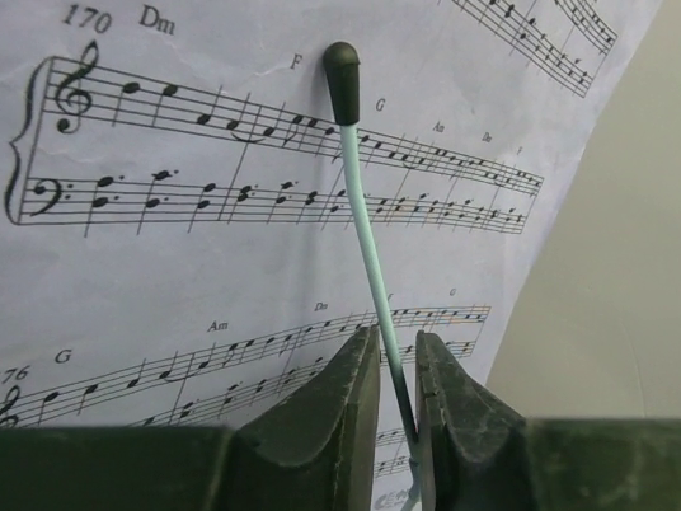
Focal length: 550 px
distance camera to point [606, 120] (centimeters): 53.5
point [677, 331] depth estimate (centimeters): 51.0
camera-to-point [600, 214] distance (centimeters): 55.1
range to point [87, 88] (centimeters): 7.4
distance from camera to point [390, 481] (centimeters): 20.2
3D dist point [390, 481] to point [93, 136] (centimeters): 16.8
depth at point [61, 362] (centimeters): 9.2
